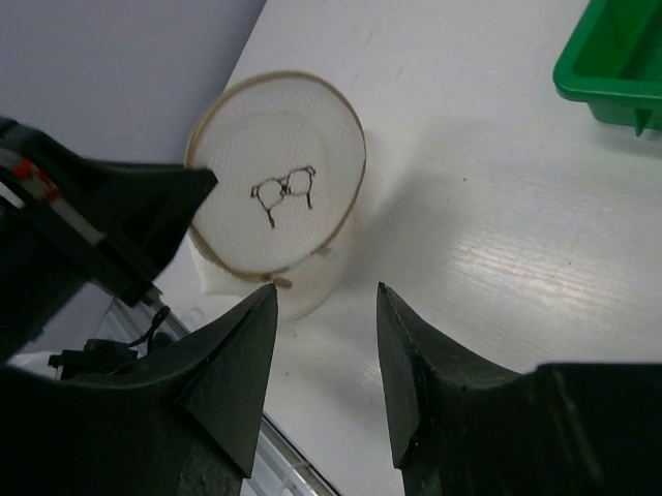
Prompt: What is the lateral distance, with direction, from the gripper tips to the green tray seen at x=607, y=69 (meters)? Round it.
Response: 0.19 m to the right.

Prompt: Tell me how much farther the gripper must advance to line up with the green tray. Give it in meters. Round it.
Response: 0.19 m.

